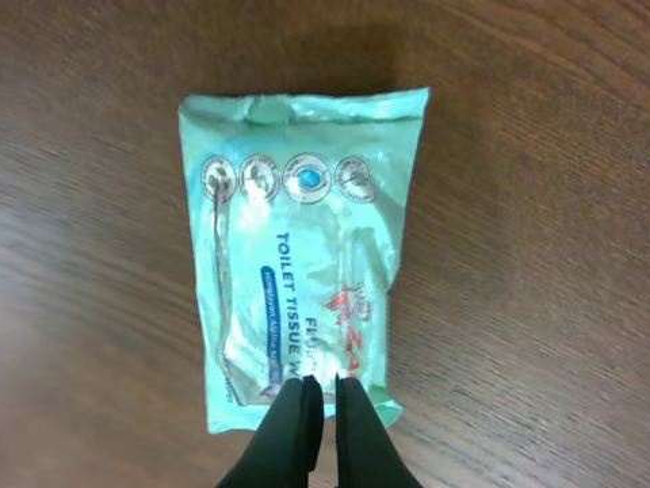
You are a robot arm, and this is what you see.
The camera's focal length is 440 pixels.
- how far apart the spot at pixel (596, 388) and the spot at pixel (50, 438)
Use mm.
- about 232mm
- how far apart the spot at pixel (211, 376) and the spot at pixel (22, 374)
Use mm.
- about 103mm
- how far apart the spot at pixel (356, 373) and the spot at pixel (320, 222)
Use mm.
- about 48mm
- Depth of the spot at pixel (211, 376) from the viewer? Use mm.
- about 151mm
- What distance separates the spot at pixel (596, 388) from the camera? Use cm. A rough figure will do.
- about 17cm
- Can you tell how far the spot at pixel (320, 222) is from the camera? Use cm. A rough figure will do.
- about 13cm
